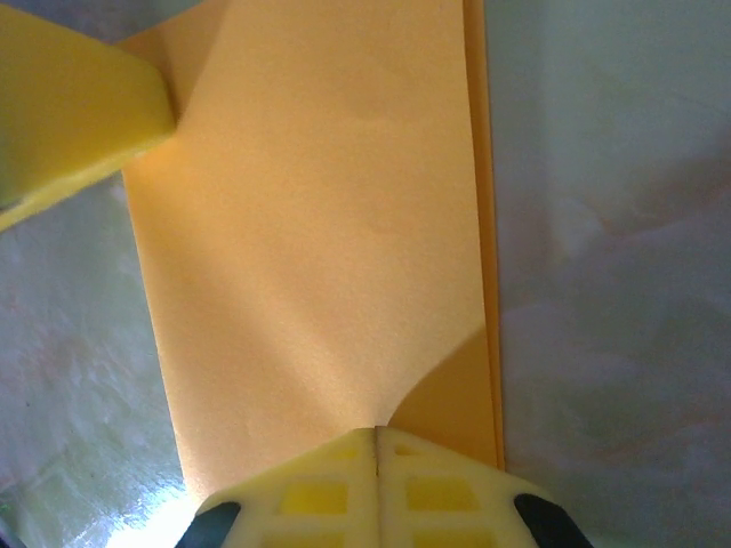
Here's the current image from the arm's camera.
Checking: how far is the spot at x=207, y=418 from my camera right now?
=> Around 12.9cm
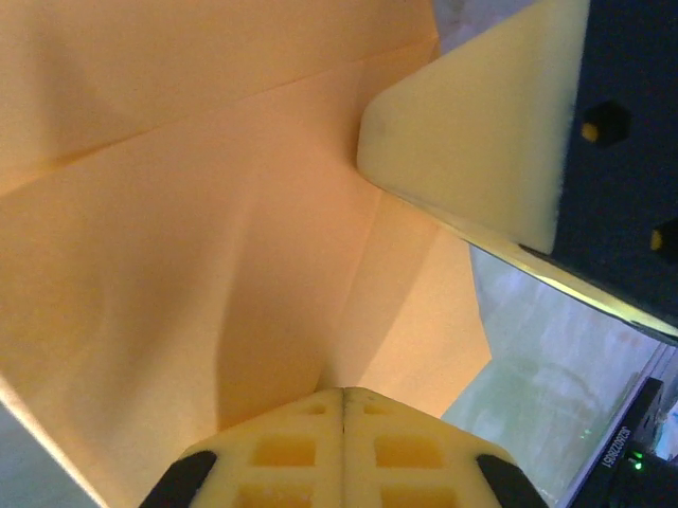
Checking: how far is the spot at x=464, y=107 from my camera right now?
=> Around 6.3cm
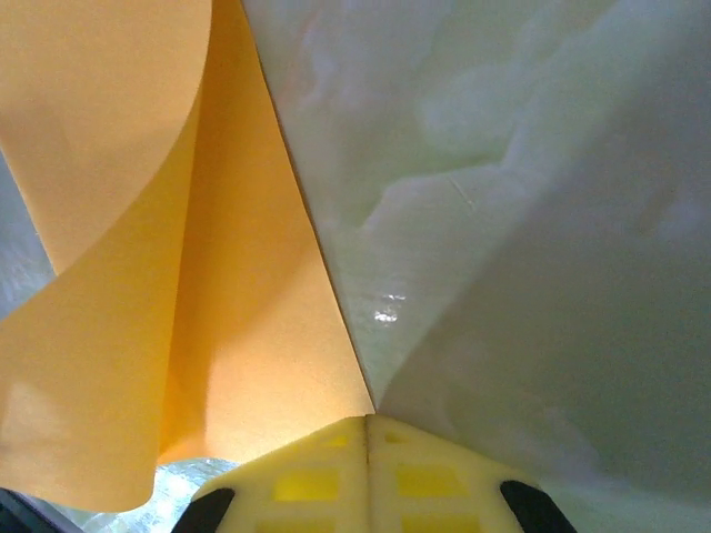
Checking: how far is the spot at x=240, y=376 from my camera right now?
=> Around 10.8cm
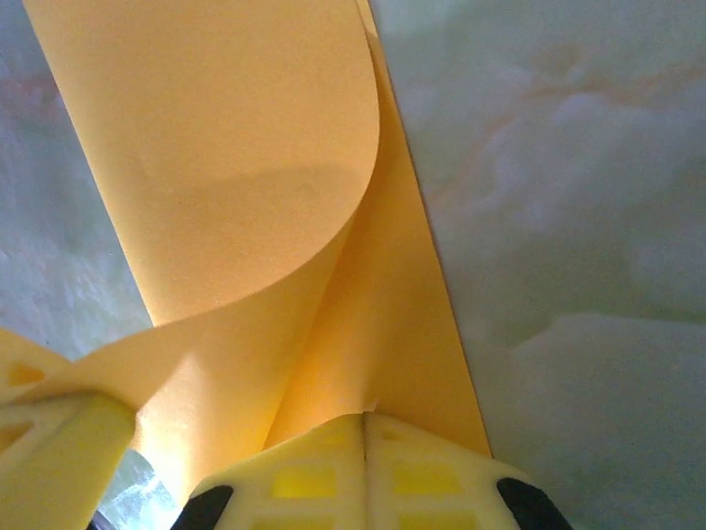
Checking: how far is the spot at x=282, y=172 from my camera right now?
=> Around 8.3cm
